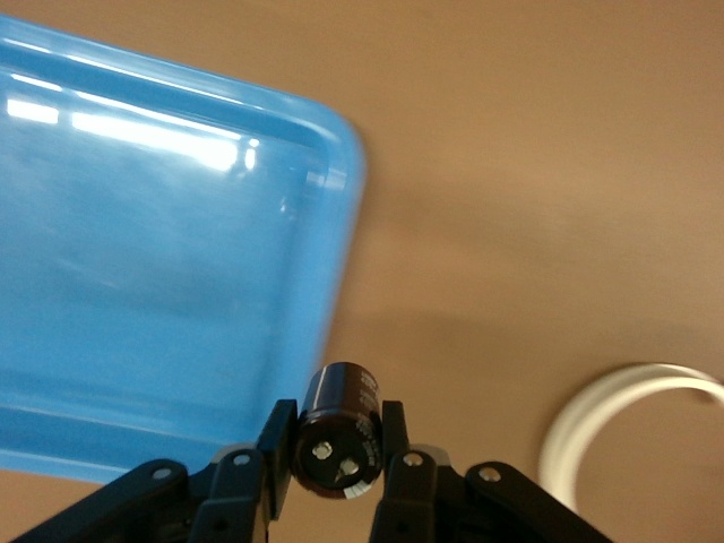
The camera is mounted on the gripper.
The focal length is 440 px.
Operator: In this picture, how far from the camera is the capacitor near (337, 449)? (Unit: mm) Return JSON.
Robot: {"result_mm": 137}
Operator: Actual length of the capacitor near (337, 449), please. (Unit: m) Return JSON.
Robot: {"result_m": 0.050}
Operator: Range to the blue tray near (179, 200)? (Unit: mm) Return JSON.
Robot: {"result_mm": 276}
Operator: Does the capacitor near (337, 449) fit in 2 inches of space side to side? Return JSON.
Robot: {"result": true}
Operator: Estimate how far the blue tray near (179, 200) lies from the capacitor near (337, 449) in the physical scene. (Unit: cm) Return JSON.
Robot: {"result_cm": 20.4}
